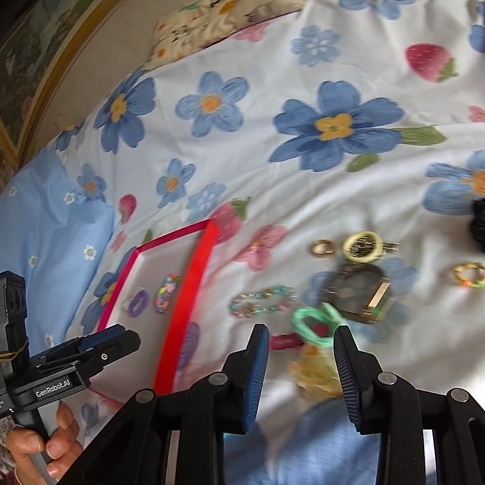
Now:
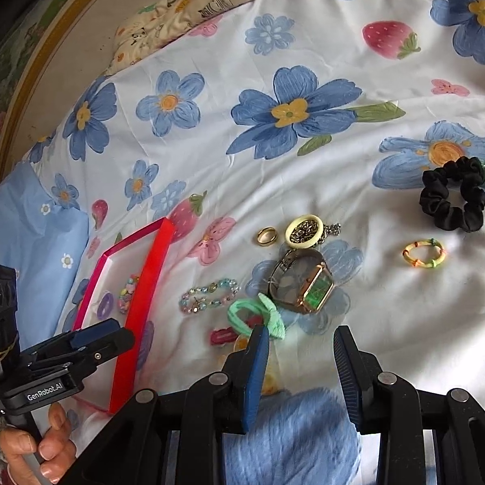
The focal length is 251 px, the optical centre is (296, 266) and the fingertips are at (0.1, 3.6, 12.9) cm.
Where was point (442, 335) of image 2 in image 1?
out of view
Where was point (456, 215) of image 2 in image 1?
out of view
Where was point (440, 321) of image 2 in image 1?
out of view
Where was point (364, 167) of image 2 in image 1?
[415, 190]
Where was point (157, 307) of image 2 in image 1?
[203, 309]
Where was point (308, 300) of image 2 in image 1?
[372, 311]
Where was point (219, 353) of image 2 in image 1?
[278, 358]
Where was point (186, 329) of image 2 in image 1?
[238, 332]
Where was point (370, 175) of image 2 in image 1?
[421, 198]
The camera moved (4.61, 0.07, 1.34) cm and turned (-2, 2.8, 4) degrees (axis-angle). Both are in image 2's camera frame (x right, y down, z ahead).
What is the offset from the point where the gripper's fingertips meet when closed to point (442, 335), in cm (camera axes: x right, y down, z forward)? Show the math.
Match in image 1: out of view, so can't triangulate
Depth by eye ≈ 12.5 cm
Right of the camera ≈ 8.5 cm
Down from the camera ≈ 4.0 cm
Offset = (right, down, depth) − fingertips = (8.5, 4.0, 12.5) − (0.1, 3.6, 12.9) = (8.4, 0.4, -0.4) cm
Between the fingers? no
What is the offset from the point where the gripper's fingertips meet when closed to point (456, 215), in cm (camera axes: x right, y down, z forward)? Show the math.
Match in image 1: out of view, so can't triangulate
Depth by eye ≈ 16.1 cm
Right of the camera ≈ 12.2 cm
Down from the camera ≈ -3.9 cm
Offset = (right, down, depth) − fingertips = (12.2, -3.9, 16.1) − (0.1, 3.6, 12.9) = (12.1, -7.5, 3.2) cm
Between the fingers? no
